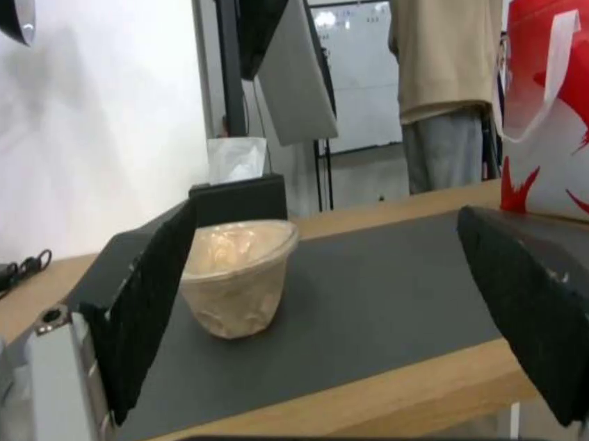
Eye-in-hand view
> quick check: the surface at (225,37) or the spot at (580,105) closer to cam?
spot at (580,105)
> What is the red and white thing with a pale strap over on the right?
A bag
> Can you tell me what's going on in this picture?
A gripper's dark fingers reach over a table with a dark mat and a beige bowl, while a person stands in the background near a whiteboard.
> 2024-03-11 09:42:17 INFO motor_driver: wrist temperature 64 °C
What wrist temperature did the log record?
The log recorded a wrist temperature of 64 °C.
> Who's farther from the camera here, the beige stained bowl at (238,279) or the surface at (455,144)?
surface at (455,144)
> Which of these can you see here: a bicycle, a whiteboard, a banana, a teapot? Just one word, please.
Whiteboard
